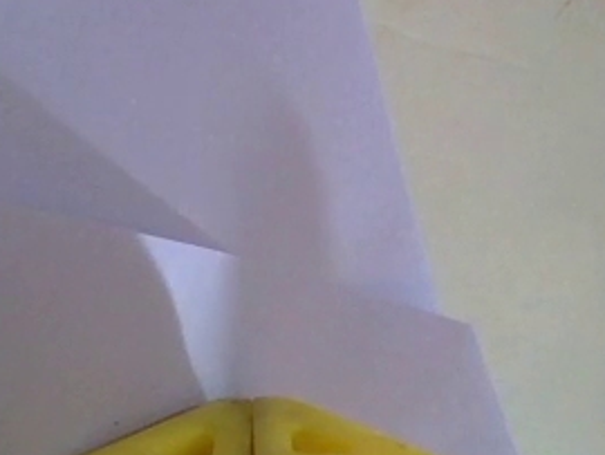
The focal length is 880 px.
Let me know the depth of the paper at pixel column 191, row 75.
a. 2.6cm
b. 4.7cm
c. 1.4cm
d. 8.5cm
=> d
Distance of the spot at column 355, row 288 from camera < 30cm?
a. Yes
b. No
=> a
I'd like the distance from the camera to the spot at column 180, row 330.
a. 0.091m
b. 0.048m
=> a
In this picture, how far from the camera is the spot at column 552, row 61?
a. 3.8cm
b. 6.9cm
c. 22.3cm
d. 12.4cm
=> d
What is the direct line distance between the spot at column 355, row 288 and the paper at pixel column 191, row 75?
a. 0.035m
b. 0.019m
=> a
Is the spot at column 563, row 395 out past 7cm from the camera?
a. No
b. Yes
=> b
